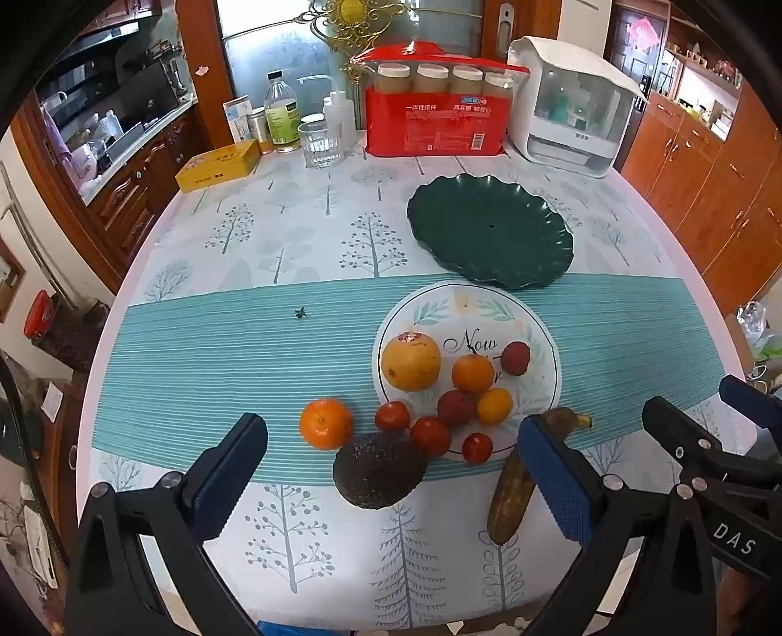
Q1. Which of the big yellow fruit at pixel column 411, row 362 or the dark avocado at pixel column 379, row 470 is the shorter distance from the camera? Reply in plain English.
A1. Measured from the camera, the closer of the big yellow fruit at pixel column 411, row 362 and the dark avocado at pixel column 379, row 470 is the dark avocado.

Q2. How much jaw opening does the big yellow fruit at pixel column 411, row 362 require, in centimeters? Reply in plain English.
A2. The physical width of the big yellow fruit at pixel column 411, row 362 comes out to 5.2 cm.

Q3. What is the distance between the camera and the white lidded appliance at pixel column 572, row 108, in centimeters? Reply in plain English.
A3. The white lidded appliance at pixel column 572, row 108 is at a depth of 40.4 cm.

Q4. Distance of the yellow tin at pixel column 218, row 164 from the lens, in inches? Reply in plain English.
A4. The depth of the yellow tin at pixel column 218, row 164 is 18.9 in.

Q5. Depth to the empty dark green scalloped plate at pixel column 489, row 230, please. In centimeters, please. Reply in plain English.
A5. In camera coordinates, the empty dark green scalloped plate at pixel column 489, row 230 has a depth of 39.3 cm.

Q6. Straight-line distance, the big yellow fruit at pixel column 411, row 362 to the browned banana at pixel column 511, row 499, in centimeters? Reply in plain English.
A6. The straight-line distance between the big yellow fruit at pixel column 411, row 362 and the browned banana at pixel column 511, row 499 is 14.4 cm.

